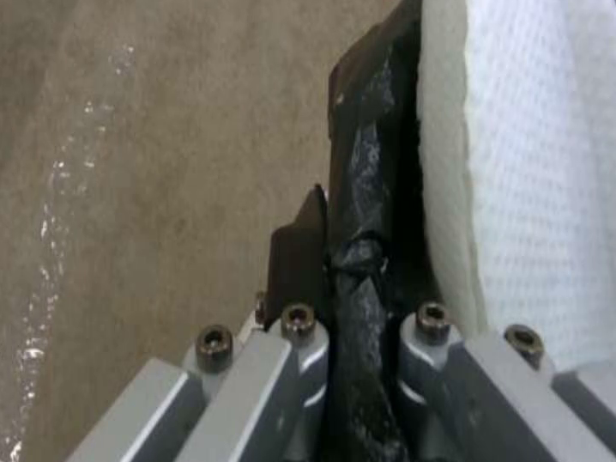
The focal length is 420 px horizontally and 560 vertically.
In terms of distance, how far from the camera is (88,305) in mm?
471

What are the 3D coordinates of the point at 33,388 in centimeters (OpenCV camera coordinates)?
(-28.5, 12.3, 43.1)

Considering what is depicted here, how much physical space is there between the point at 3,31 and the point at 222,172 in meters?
0.34

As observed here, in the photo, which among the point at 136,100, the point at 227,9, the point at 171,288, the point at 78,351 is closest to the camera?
the point at 78,351

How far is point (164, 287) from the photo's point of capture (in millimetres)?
498

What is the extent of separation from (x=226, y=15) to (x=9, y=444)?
0.52 metres

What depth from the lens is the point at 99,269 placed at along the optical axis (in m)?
0.49

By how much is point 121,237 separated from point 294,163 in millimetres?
242

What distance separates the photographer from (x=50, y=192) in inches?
19.78

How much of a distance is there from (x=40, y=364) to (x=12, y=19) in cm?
37.5

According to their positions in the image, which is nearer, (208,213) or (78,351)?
(78,351)

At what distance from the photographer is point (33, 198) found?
1.624 ft

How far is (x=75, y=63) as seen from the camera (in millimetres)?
571

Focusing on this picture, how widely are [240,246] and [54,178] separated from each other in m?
0.24

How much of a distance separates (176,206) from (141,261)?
6.9 centimetres

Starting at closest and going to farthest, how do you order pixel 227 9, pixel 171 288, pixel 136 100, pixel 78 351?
pixel 78 351
pixel 171 288
pixel 136 100
pixel 227 9

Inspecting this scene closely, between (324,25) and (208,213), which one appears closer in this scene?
(208,213)

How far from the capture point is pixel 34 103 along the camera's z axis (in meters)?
0.54

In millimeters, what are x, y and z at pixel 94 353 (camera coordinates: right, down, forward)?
(-234, 100, 456)

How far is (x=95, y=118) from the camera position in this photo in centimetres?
55.0

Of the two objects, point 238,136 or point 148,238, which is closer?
point 148,238

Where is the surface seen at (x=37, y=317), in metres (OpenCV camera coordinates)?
(-0.297, 0.071, 0.454)

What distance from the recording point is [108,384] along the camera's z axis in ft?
1.47
